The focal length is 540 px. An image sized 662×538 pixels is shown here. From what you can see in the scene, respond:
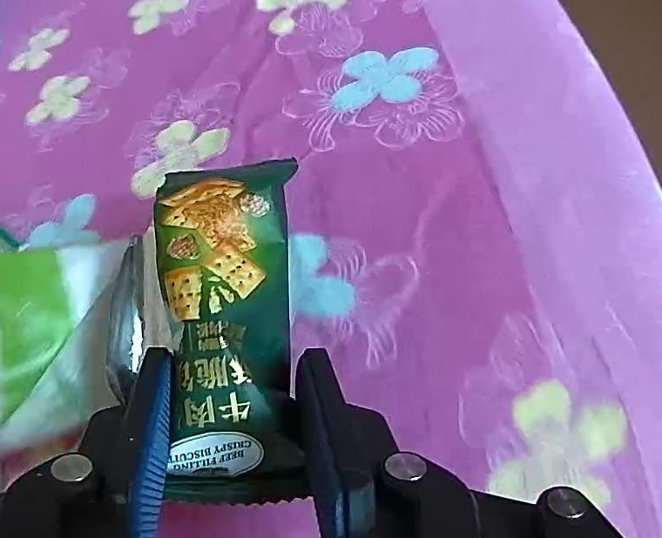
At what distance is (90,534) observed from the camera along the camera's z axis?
66 millimetres

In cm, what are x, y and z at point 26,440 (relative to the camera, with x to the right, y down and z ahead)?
(-7.9, 4.8, 12.3)

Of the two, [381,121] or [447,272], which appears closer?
[447,272]

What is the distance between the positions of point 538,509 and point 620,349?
8.0 cm

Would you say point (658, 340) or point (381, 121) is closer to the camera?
point (658, 340)

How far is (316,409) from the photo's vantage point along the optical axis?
0.099 metres

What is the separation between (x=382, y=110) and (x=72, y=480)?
16.1 cm

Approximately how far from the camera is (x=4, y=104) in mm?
247

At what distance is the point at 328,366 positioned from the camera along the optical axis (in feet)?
0.371

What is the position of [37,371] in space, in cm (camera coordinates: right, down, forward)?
(-7.6, 2.8, 12.4)

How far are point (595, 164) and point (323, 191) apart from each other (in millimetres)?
95

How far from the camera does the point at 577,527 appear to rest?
0.069 meters

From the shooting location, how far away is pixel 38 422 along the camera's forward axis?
12.4 cm

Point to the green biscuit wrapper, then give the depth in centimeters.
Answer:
(226,292), 11.3 centimeters

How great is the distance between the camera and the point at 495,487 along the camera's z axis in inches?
5.00

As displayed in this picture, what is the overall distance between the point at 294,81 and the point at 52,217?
114mm

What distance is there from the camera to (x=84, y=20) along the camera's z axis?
0.883ft

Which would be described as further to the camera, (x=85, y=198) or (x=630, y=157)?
(x=85, y=198)
